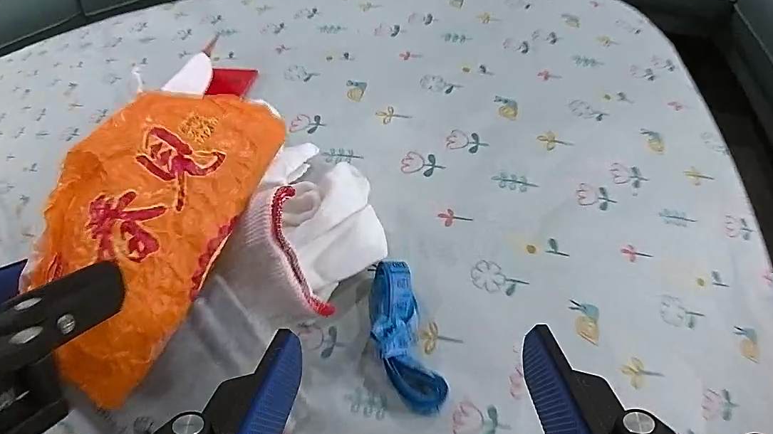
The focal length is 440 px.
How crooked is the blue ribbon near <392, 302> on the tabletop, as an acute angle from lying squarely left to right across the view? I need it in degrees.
around 74°

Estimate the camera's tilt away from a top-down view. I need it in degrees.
around 33°

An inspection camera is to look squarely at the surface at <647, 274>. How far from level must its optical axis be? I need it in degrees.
around 90°

